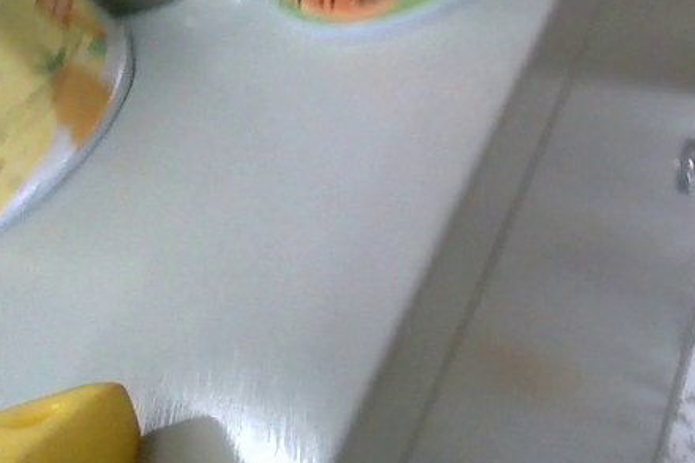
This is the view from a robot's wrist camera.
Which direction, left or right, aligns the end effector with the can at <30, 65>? Left
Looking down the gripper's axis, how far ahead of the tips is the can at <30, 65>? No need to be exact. ~6 centimeters
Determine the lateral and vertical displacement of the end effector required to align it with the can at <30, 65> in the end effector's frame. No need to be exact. 9 centimeters to the left and 4 centimeters up
